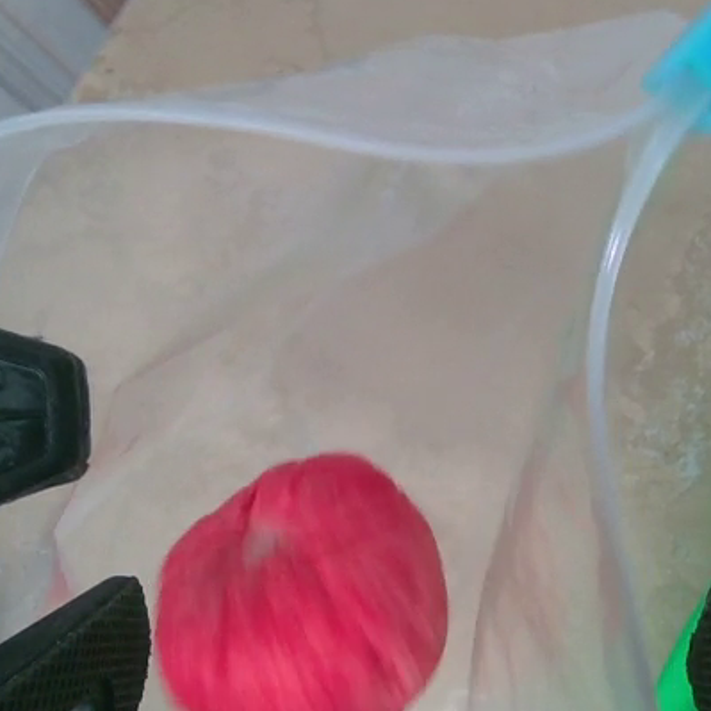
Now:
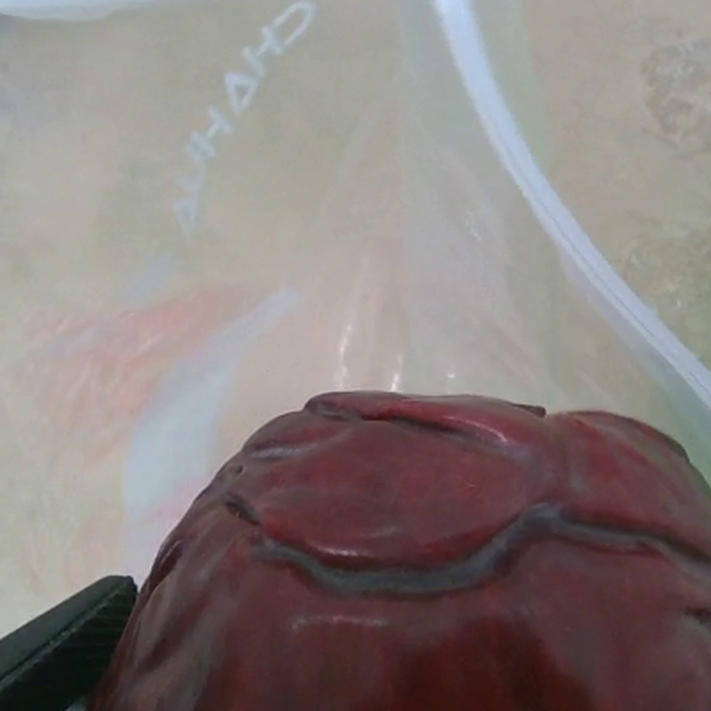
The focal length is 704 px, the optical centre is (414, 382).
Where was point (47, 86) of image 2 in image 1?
[146, 86]
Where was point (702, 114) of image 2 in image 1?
out of view
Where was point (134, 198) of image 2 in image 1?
[219, 187]
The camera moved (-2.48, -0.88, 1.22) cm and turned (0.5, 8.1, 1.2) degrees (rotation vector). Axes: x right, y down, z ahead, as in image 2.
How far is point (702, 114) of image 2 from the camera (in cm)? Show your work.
In image 1: out of view, so can't triangulate
Estimated depth ≈ 43.1 cm
